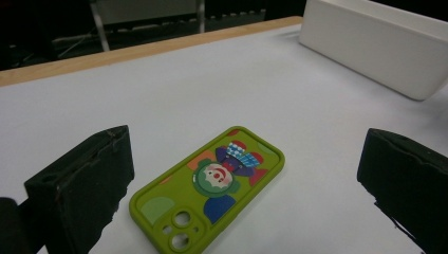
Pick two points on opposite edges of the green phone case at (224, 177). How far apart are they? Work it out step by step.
True size ≈ 14.8 cm
Endpoints: (149, 237), (268, 143)
Size in the image = √((268 − 149)² + (237 − 143)²) = 152 px
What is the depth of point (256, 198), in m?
0.22
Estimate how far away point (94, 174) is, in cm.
6.6
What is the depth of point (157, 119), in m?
0.29
